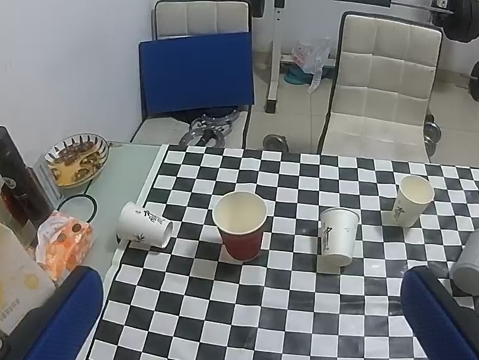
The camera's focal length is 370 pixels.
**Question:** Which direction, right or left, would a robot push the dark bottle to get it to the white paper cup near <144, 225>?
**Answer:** right

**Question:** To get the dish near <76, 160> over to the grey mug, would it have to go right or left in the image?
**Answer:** right

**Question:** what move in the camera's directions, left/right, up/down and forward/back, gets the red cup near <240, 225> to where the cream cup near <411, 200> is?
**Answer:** 31.8 centimeters right; 3.4 centimeters up; 3.4 centimeters forward

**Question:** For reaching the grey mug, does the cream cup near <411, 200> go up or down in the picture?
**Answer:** down

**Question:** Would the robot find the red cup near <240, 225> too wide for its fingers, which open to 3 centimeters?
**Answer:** yes

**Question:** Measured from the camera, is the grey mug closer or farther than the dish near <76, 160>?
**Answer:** closer

